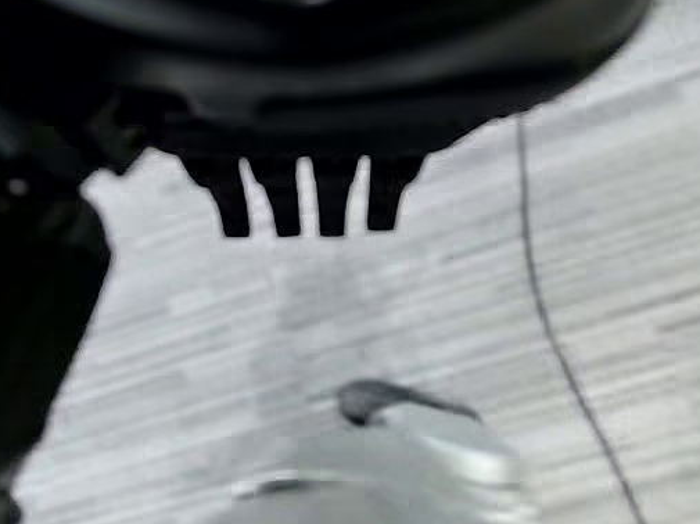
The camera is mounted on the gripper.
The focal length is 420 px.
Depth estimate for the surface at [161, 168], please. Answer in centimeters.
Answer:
about 82.6 cm
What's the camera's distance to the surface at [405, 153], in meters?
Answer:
about 0.089 m
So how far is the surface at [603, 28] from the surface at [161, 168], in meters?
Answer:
about 0.885 m
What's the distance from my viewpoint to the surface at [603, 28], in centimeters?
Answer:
about 6.4 cm
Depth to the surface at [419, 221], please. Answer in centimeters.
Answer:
about 76.3 cm
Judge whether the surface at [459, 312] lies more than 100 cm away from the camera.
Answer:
no
